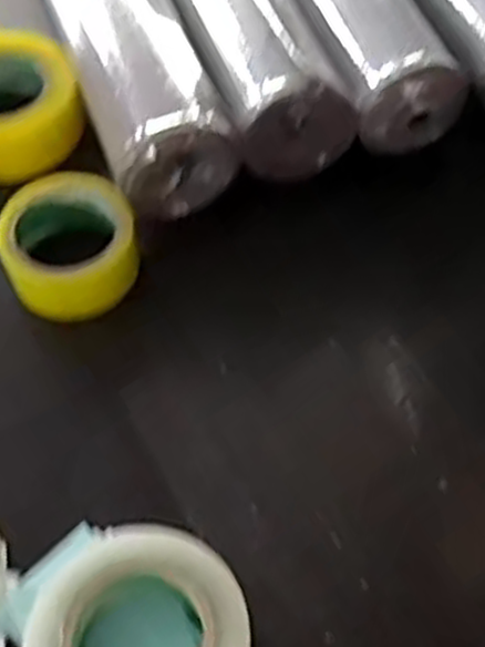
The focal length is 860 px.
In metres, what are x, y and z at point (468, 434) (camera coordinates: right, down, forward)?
(0.159, 0.078, 0.596)

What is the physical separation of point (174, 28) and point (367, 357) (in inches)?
12.38

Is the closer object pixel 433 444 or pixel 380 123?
pixel 433 444

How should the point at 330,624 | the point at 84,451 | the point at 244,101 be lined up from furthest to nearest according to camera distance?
the point at 244,101 > the point at 84,451 > the point at 330,624

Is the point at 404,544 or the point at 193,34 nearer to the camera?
the point at 404,544

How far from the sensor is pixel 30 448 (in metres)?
0.586

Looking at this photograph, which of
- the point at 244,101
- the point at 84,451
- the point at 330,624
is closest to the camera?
the point at 330,624

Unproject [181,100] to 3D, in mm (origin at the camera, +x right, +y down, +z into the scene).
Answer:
(-48, -174, 672)

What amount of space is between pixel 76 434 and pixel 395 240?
306 millimetres

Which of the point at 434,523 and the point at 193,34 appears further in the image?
the point at 193,34

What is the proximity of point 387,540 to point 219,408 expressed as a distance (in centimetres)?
14.7

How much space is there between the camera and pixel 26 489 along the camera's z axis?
1.872 feet

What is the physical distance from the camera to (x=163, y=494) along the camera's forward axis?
576 millimetres

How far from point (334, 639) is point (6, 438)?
0.834ft

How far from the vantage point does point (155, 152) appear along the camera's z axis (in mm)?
656

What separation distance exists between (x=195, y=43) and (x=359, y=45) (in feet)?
0.457

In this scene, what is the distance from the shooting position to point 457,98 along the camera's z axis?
0.697 meters

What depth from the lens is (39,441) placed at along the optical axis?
23.19 inches

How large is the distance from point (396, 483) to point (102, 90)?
386 millimetres

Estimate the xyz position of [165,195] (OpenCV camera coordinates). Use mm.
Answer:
(-59, -98, 661)

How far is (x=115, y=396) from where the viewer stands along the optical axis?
0.610 meters

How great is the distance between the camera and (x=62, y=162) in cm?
70.3

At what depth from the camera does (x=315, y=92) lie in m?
0.666
